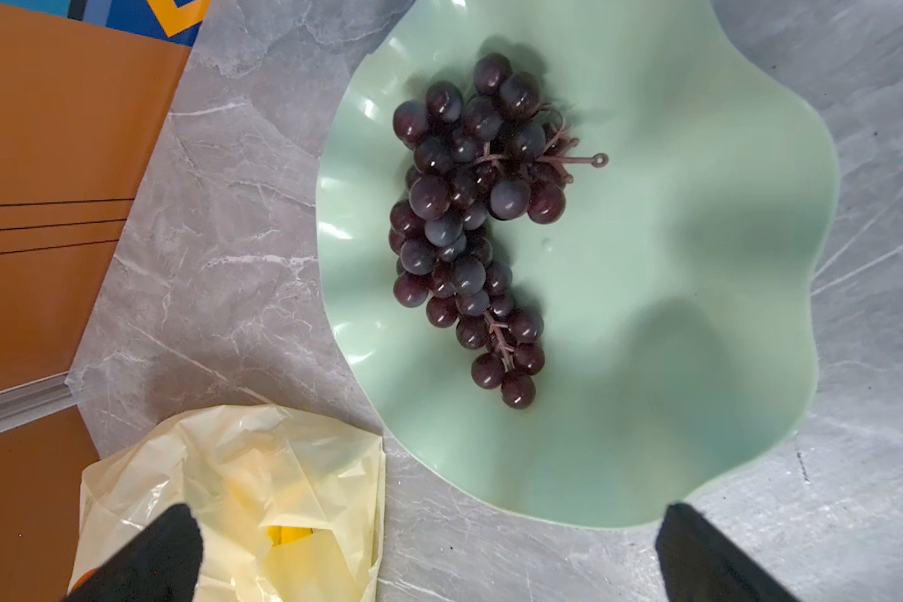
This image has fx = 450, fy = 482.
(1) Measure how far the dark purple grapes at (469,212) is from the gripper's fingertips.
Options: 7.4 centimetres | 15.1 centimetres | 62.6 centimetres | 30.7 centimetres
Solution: 15.1 centimetres
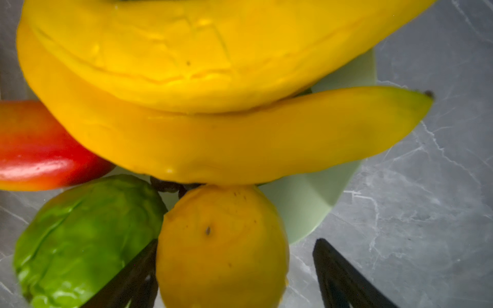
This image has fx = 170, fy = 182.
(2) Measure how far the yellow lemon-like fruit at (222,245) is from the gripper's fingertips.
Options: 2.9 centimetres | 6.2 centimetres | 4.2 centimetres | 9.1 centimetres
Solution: 2.9 centimetres
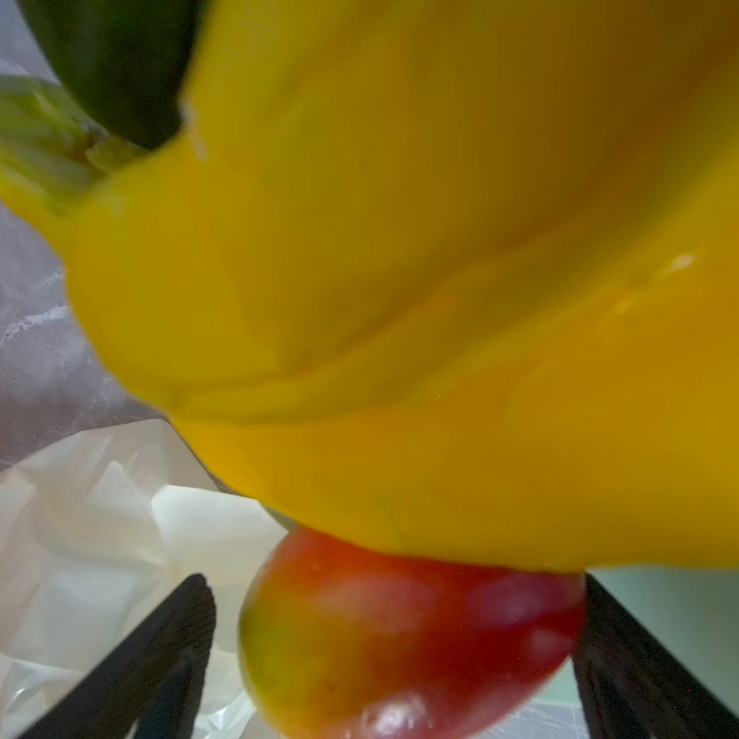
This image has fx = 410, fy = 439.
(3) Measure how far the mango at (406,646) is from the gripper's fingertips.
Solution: 2.3 centimetres
